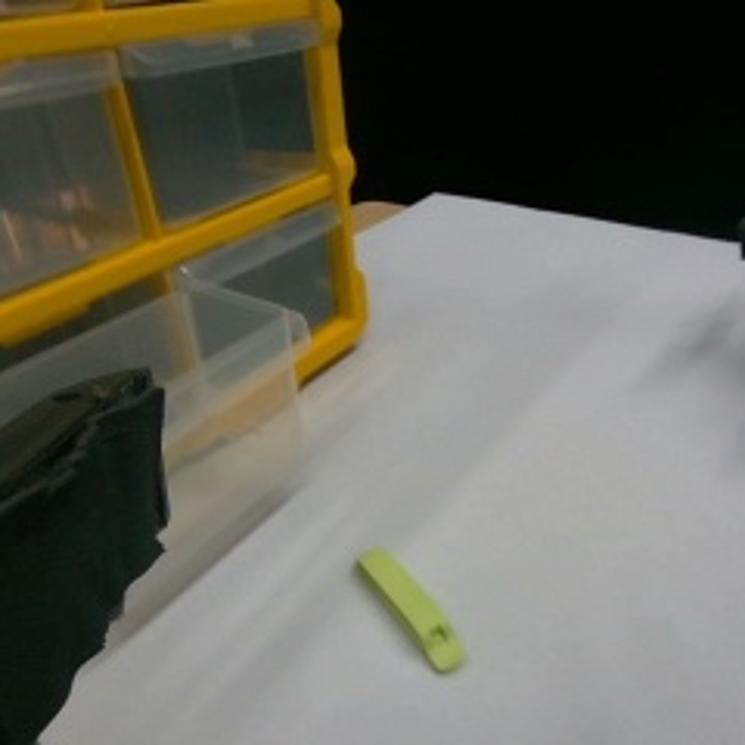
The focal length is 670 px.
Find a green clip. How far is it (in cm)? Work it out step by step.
Position in the image: (408, 609)
Opposite edges: (369, 551), (458, 667)
Span in the image = √((458 - 369)² + (667 - 551)²) = 146 px
True span ≈ 6.1 cm
Depth = focal length · true span / span in the image = 670 · 6.1 / 146 = 28.0 cm
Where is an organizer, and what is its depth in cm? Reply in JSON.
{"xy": [57, 203], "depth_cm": 27.3}
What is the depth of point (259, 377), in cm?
27.1
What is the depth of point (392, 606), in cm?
26.9
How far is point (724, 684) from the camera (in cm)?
24.3
